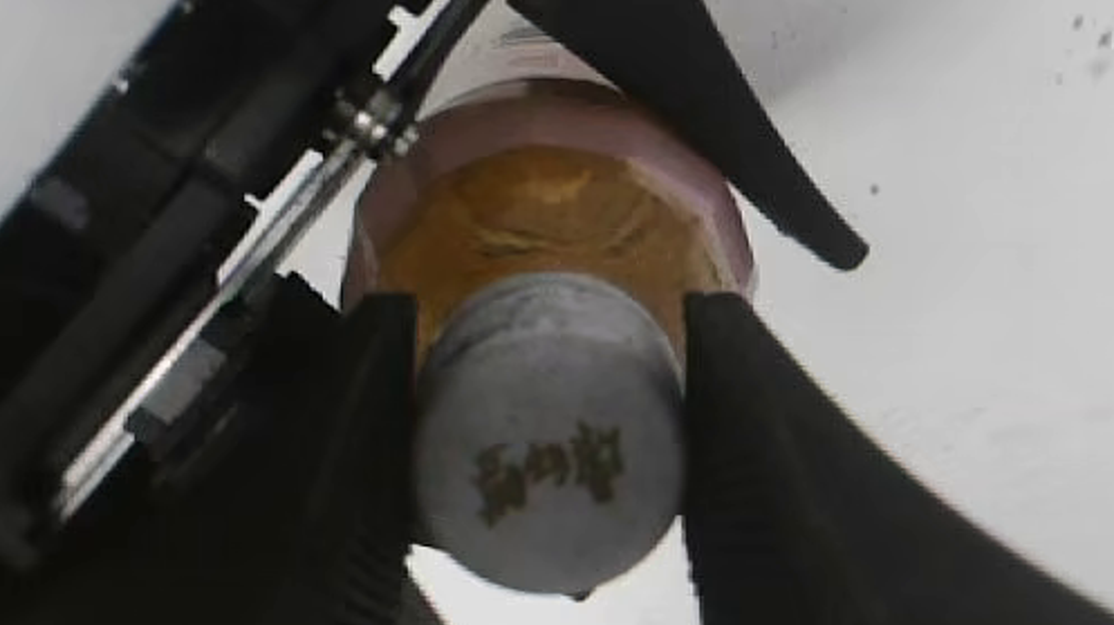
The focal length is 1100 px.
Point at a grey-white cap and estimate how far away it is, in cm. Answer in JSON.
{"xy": [552, 406], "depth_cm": 10.4}
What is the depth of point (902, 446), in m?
0.336
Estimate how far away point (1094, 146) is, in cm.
32.2
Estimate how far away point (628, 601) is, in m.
0.343
